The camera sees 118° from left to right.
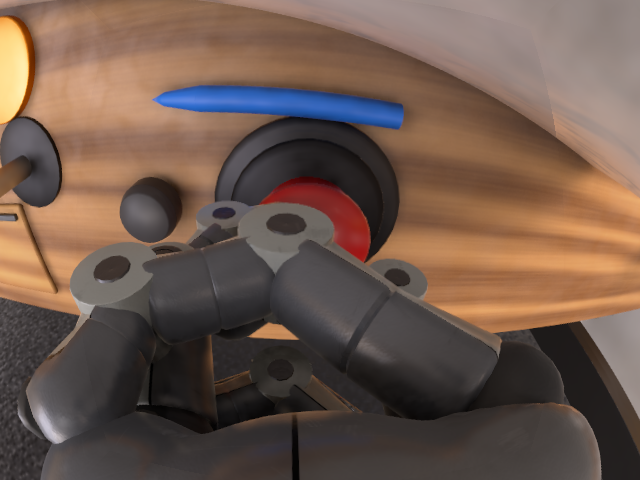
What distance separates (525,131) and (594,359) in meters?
0.506

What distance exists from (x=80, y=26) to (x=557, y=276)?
0.521m

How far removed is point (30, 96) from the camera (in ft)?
0.520

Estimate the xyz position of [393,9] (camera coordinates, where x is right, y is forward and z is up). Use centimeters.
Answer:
(2.1, 7.1, 6.7)

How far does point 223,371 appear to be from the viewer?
71.2 cm

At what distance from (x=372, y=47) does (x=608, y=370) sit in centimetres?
65.5

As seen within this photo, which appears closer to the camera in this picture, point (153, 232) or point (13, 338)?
point (153, 232)

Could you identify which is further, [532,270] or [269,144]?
[532,270]

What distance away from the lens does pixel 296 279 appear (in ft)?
0.204

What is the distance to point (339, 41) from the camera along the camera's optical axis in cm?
16.8

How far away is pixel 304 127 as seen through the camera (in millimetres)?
190

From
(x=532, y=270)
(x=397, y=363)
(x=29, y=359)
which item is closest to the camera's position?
(x=397, y=363)

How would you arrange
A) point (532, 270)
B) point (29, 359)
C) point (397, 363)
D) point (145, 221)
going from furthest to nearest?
point (29, 359)
point (532, 270)
point (145, 221)
point (397, 363)

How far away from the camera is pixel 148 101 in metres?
0.180

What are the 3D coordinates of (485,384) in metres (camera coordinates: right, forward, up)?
(0.027, 0.042, -0.024)

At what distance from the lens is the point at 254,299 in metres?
0.065

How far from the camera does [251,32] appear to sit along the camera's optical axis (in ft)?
0.530

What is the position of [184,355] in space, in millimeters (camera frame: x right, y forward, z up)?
(-36, 73, -30)

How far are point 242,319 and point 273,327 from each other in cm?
25.4

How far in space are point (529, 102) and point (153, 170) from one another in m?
0.247

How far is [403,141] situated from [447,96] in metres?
0.046

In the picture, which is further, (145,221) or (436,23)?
(145,221)

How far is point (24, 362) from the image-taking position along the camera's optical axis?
1.872 ft
